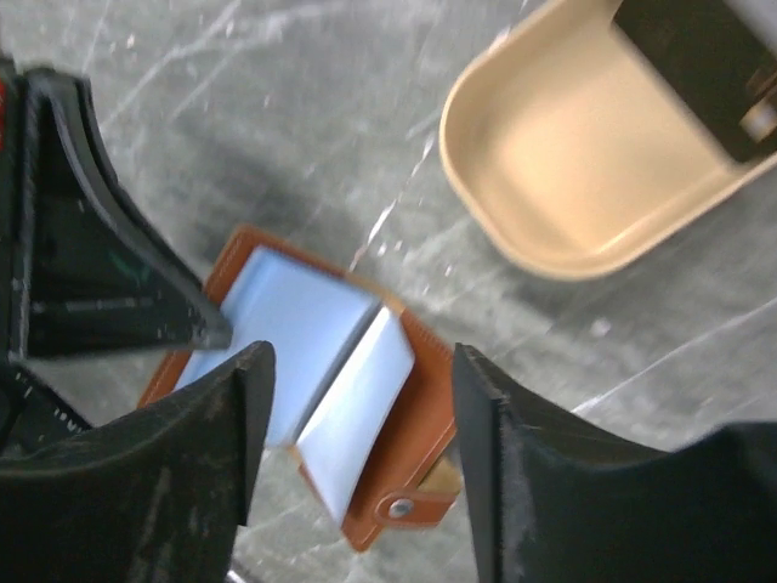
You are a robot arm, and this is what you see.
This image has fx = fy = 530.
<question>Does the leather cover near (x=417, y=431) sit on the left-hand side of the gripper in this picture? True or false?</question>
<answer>false</answer>
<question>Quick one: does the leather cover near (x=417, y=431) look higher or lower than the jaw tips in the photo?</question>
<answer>lower</answer>
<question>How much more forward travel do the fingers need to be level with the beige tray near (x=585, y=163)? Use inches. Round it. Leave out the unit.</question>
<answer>5</answer>
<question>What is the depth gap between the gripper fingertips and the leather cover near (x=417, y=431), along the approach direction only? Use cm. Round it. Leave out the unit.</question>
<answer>2</answer>
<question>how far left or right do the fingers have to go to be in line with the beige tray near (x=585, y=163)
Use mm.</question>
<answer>101 right</answer>
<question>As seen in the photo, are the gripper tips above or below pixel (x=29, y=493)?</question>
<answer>above</answer>
